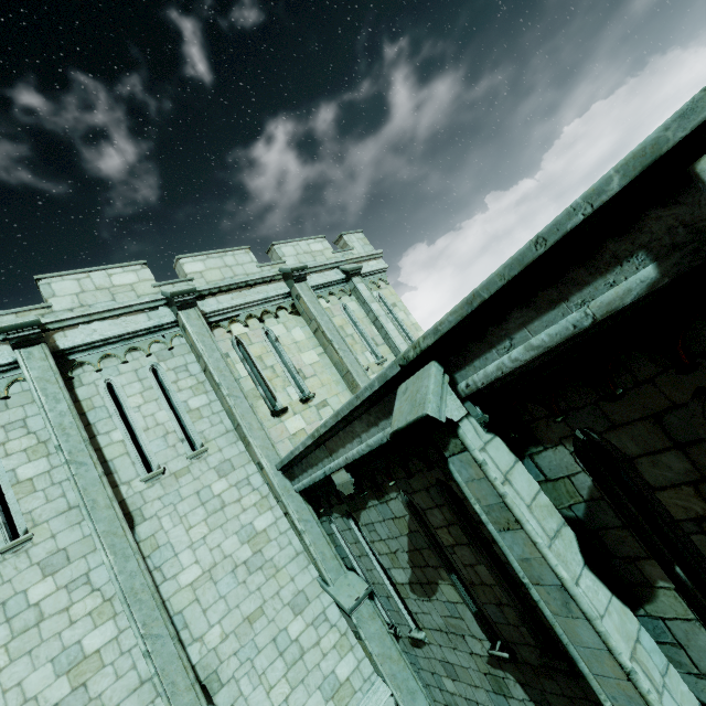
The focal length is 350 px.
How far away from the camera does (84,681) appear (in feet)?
18.6

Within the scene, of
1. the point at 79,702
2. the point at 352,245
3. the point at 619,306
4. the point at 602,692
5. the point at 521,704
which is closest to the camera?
the point at 619,306

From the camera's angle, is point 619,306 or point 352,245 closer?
point 619,306

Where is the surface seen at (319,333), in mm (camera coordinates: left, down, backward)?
(1069, -613, -11211)

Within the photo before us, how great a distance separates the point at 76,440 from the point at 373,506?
229 inches

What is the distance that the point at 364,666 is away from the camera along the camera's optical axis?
726cm

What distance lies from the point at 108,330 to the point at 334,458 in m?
6.33

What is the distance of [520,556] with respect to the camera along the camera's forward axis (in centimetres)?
376

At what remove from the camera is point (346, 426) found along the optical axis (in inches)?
224

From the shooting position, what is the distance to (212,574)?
707 centimetres

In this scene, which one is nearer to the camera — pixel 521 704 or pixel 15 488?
pixel 521 704

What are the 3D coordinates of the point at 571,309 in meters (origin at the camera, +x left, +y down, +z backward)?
(-1.78, -0.35, -2.87)

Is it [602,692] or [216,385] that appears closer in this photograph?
[602,692]

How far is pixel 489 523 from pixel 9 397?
9051mm

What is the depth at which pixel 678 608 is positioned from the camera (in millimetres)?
3223

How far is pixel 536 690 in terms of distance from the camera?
16.0 ft

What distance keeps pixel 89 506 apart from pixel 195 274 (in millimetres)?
6377

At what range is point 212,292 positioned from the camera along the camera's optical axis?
10.1 meters

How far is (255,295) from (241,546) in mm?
6812

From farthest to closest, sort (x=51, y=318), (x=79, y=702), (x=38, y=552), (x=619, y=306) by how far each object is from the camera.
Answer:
1. (x=51, y=318)
2. (x=38, y=552)
3. (x=79, y=702)
4. (x=619, y=306)

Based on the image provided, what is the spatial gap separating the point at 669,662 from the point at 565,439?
7.78 ft

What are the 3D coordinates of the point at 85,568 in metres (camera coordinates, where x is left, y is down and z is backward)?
(4.83, 3.89, -6.38)

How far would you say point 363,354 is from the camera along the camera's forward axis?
11992mm
